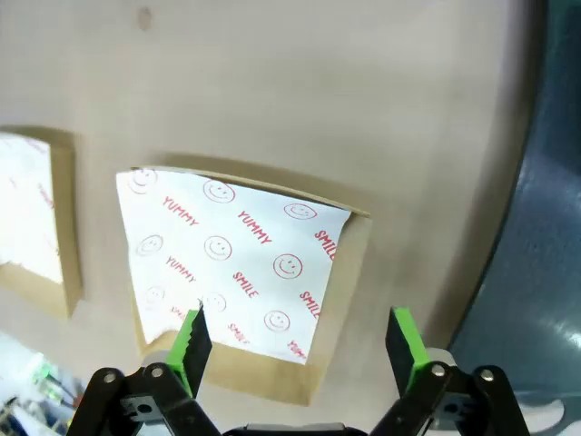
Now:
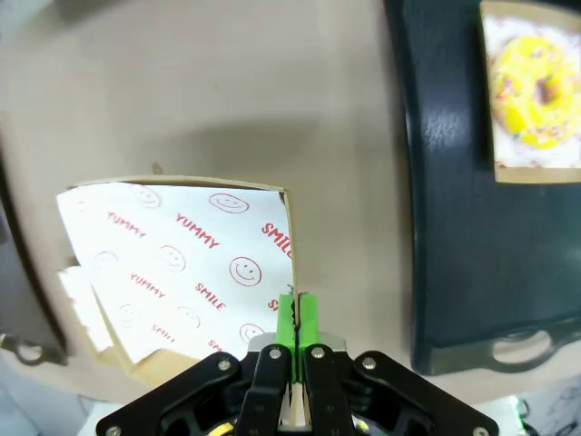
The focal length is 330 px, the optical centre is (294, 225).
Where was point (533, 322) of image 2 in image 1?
[555, 389]
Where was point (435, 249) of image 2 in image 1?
[505, 259]
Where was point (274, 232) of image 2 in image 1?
moved
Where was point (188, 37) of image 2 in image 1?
out of view
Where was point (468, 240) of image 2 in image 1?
[546, 261]
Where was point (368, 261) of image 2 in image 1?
[410, 246]
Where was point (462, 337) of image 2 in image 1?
hidden
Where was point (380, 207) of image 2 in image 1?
[458, 170]
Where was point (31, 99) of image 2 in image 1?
out of view
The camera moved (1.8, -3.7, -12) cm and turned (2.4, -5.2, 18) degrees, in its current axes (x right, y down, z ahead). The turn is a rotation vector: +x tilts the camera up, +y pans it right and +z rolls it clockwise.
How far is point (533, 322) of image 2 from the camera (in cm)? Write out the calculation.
Match in image 1: (555, 389)
Lens distortion: too large to triangulate
Depth ≈ 29.6 cm
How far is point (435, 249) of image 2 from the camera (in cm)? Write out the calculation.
Match in image 1: (505, 259)
Lens distortion: too large to triangulate
Depth ≈ 28.1 cm
